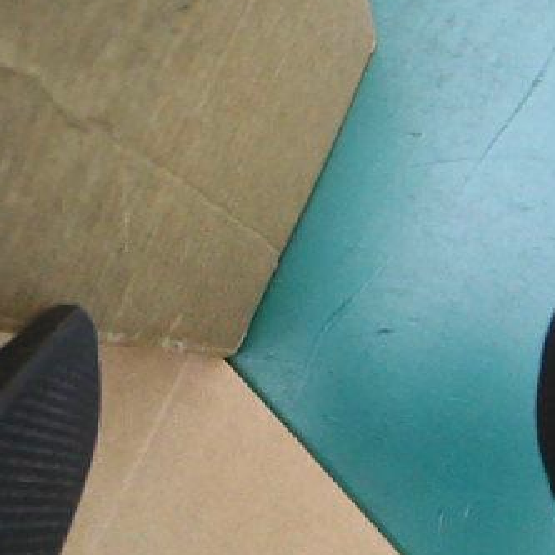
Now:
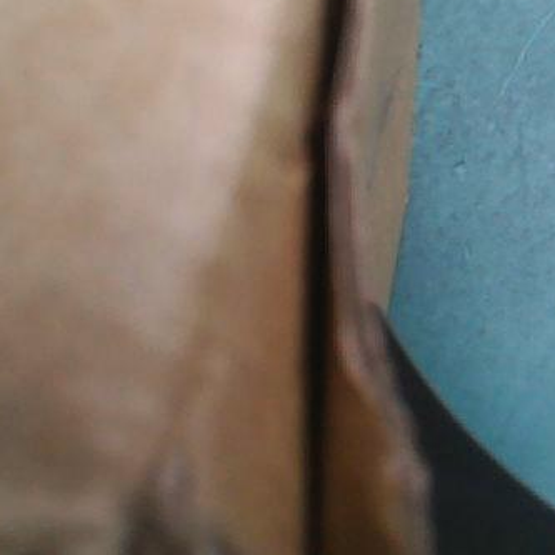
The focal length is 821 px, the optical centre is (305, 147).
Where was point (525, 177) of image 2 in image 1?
[376, 10]
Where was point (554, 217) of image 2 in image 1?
[402, 45]
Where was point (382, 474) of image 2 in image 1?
on the gripper
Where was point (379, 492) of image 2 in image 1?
on the gripper
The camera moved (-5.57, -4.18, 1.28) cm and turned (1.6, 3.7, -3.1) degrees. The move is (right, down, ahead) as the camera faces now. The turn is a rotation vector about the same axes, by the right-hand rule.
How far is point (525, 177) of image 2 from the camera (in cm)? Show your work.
Same point in image 1: (376, 10)
Lens distortion: small
Corrected for the turn = (376, 10) rotated by (-1.6, -3.7, 3.1) degrees = (329, 36)
Parallax in x = 329 - 525 = -196 px
Pixels from centre = 329 - 305 = 24 px
Depth = (focal length * move right - pixels from centre * move ahead) / parallax = (821 * (-5.57) - 24 * 1.28) / (-196) = (-4572.97 - 30.72) / (-196) = -4603.69 / (-196) = 23.5 cm
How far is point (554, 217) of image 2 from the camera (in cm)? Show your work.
Same point in image 1: (402, 45)
Lens distortion: small
Corrected for the turn = (402, 45) rotated by (-1.6, -3.7, 3.1) degrees = (353, 73)
Parallax in x = 353 - 554 = -201 px
Pixels from centre = 353 - 305 = 48 px
Depth = (focal length * move right - pixels from centre * move ahead) / parallax = (821 * (-5.57) - 48 * 1.28) / (-201) = (-4572.97 - 61.44) / (-201) = -4634.41 / (-201) = 23.1 cm
